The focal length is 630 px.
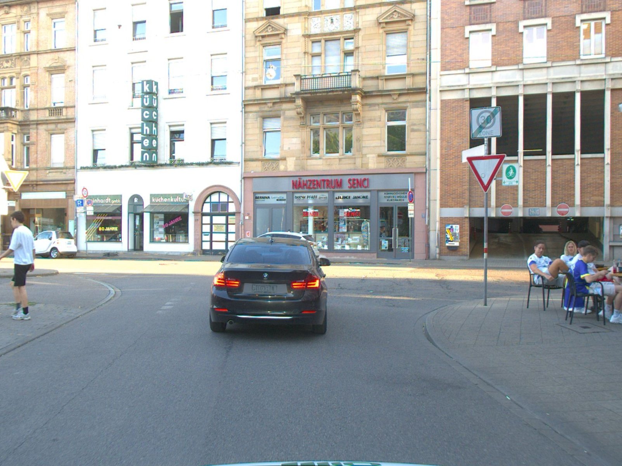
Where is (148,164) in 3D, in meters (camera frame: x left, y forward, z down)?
(9.75, 37.38, -3.92)

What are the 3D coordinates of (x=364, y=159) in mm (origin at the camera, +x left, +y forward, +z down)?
(-2891, 34229, -3813)

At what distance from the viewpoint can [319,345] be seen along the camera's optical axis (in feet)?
28.7

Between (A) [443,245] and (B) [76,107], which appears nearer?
(A) [443,245]

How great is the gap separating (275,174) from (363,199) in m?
5.26

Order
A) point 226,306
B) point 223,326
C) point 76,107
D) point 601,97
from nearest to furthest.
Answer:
point 226,306 < point 223,326 < point 601,97 < point 76,107

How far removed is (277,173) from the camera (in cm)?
3560

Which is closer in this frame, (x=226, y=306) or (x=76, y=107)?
(x=226, y=306)

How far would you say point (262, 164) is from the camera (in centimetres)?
3616

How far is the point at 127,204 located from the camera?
39.0 m

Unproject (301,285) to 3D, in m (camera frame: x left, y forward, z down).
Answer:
(0.13, 8.82, 0.71)

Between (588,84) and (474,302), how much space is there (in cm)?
2155

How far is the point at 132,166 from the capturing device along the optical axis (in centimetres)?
3909

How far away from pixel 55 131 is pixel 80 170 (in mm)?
3234

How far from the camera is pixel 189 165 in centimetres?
3749

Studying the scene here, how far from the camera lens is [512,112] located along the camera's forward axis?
121 feet

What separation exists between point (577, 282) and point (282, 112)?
2721 centimetres

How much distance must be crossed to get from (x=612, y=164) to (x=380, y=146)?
11425mm

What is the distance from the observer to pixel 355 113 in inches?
1331

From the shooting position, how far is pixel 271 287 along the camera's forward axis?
8.70 m

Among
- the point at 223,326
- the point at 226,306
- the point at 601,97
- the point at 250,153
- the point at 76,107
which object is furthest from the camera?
the point at 76,107

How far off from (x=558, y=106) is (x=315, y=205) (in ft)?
47.2

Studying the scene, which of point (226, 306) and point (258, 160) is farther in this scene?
point (258, 160)
